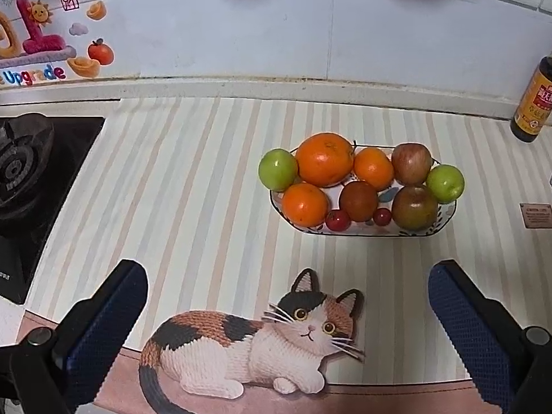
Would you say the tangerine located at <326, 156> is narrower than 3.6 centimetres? nope
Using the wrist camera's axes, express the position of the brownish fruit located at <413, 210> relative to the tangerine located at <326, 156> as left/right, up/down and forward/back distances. right 11.1 centimetres, then down 6.9 centimetres, then back 3.6 centimetres
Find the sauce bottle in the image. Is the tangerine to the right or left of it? left
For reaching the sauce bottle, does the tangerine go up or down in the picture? up
